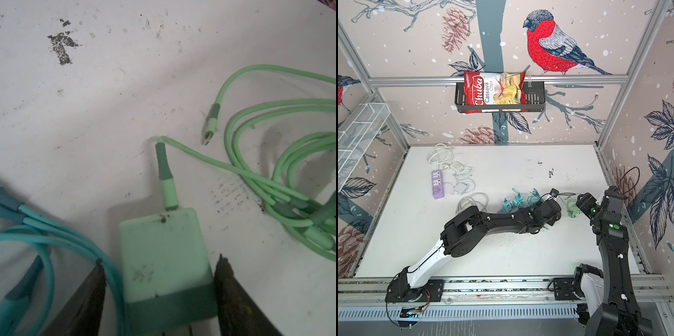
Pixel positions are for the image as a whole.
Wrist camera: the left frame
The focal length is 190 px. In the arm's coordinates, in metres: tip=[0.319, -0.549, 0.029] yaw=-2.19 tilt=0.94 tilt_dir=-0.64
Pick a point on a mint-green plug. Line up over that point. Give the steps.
Mint-green plug: pixel (163, 255)
Where the gripper would land: (156, 273)
Offset right in the image ≈ 0.003 m
Offset up in the image ≈ 0.007 m
Image right, in the arm's axes = (cos(yaw), sin(yaw)) = (cos(-2.19), sin(-2.19)) = (-0.580, -0.814)
Image up, in the arm's axes = (-sin(yaw), cos(yaw)) = (0.814, -0.580)
Move = offset right * image right + offset up * image up = 0.003 * (-0.580, -0.814) + 0.007 * (0.814, -0.580) = (0.004, -0.007) m
Target = tip + move = (0.319, -0.549) + (0.004, -0.007) = (0.323, -0.556) m
Length of the move = sqrt(0.004^2 + (-0.007)^2) = 0.008 m
Lined up before the move (within 0.02 m)? 0.008 < 0.02, so yes
